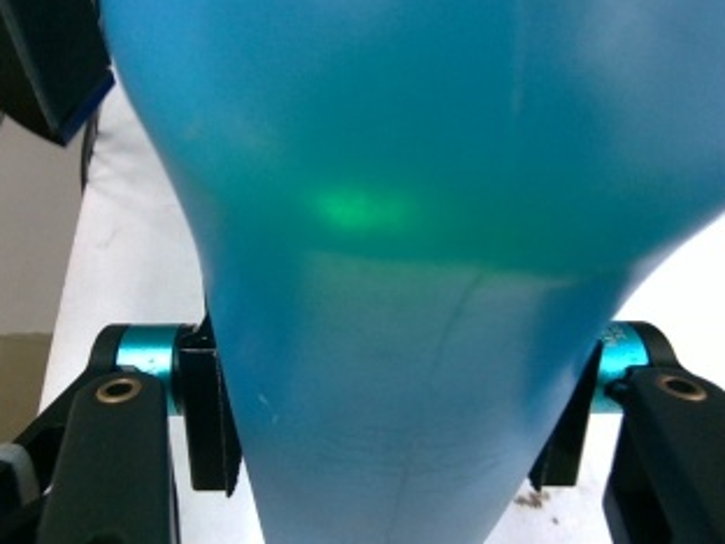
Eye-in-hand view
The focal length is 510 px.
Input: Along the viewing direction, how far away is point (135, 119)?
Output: 372 millimeters
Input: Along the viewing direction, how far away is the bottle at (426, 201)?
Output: 44 millimeters
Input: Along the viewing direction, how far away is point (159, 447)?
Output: 57 millimeters
